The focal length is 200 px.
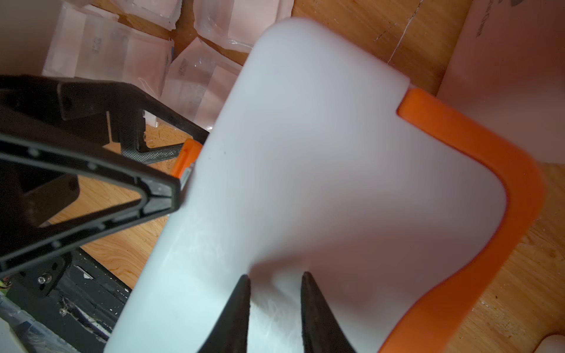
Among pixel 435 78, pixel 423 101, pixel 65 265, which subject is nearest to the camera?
pixel 423 101

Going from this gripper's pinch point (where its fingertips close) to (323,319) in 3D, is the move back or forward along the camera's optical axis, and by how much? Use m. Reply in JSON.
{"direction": "back", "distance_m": 0.028}

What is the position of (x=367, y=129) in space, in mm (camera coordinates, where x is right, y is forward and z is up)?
(39, 86, 17)

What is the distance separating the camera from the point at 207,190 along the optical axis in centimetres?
9.2

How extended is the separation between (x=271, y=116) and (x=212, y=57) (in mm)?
199

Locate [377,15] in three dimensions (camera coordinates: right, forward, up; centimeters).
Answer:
(11.6, 22.6, 16.7)

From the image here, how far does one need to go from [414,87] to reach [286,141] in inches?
2.33

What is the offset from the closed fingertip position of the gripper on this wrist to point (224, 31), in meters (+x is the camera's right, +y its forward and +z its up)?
(-0.063, 0.142, 0.208)

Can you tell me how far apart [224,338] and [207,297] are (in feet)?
0.123

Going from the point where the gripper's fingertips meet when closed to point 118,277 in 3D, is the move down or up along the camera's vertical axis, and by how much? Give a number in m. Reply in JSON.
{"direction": "down", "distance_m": 0.083}

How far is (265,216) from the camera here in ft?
0.297

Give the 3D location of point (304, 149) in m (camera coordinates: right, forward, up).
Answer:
(0.012, 0.088, 0.010)

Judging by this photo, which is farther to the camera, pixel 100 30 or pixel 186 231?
pixel 100 30

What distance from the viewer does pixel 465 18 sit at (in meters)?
0.218

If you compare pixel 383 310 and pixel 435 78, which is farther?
pixel 435 78

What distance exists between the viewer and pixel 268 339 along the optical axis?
0.310 feet

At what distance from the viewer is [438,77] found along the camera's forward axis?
22.6 cm

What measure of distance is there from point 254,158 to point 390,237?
0.227 feet

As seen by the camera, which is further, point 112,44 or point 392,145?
point 112,44

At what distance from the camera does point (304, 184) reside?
89 millimetres

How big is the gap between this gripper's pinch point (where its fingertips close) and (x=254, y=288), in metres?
0.011

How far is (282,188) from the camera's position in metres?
0.090

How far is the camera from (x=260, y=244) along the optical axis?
0.091 m

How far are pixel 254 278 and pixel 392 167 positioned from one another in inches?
3.08

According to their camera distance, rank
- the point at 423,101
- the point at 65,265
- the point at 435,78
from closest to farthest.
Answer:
1. the point at 423,101
2. the point at 435,78
3. the point at 65,265

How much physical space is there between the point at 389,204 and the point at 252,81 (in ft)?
0.259

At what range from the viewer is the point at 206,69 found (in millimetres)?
239
